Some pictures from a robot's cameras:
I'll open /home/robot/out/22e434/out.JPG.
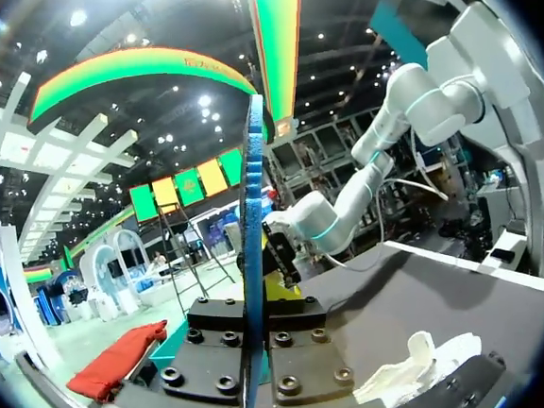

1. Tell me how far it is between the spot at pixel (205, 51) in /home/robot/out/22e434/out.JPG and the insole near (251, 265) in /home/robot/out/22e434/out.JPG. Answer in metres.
5.19
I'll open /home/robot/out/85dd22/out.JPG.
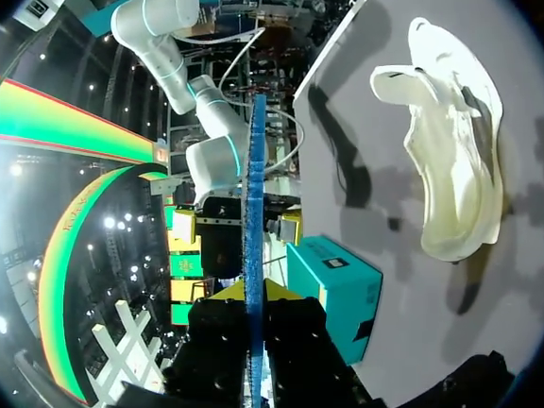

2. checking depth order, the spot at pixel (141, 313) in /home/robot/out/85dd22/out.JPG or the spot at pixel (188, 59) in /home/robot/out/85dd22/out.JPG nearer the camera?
spot at pixel (188, 59) in /home/robot/out/85dd22/out.JPG
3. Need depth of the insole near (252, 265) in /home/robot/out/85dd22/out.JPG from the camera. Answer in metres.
0.08
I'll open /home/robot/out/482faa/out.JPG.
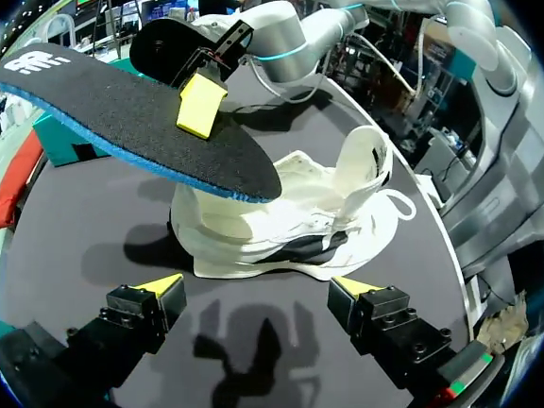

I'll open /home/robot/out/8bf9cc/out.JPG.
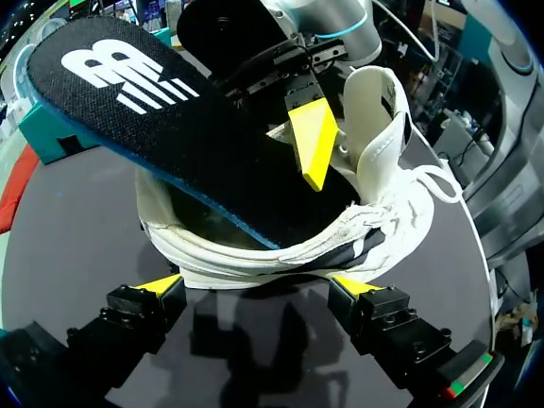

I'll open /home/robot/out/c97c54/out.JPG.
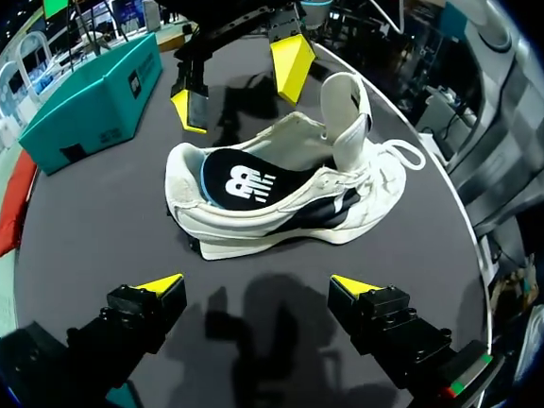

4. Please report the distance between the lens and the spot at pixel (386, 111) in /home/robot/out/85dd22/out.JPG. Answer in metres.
0.31
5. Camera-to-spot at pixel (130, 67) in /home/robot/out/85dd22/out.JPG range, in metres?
3.66
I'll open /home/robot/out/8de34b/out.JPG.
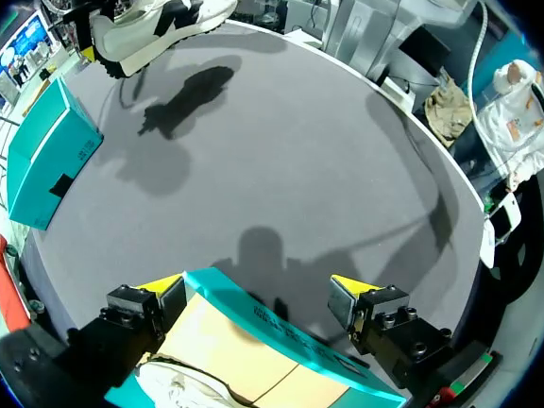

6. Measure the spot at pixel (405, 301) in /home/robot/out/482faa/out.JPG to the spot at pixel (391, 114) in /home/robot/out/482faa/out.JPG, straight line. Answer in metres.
3.50
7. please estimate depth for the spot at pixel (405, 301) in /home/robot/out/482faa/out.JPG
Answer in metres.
0.06
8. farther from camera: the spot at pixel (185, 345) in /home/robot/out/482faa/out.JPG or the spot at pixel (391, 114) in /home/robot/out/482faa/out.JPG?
spot at pixel (391, 114) in /home/robot/out/482faa/out.JPG
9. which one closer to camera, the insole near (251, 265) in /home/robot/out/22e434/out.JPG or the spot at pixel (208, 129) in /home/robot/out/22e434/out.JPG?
insole near (251, 265) in /home/robot/out/22e434/out.JPG
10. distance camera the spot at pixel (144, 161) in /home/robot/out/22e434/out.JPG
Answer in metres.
5.57
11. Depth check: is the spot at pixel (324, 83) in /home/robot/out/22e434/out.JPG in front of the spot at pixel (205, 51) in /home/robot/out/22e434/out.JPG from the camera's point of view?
No
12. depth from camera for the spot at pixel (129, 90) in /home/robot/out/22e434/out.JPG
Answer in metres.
3.24
